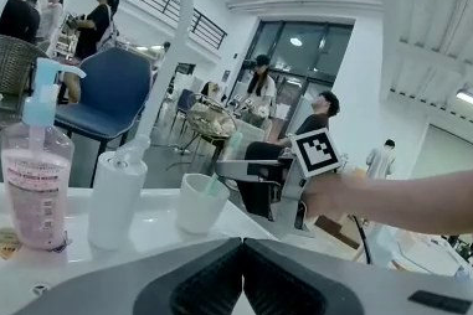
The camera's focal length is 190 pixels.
(1) How long is the cup near [201, 200], in mm?
Solution: about 99 mm
(2) Straight-line distance, the white bottle near [114, 197] to the cup near [201, 200], in mm?
Solution: about 128 mm
(3) Does the cup near [201, 200] measure less than 46 mm from side to side?
Solution: no
(4) Which is farther away in this picture, the cup near [201, 200] or the white bottle near [114, 197]?
Solution: the cup
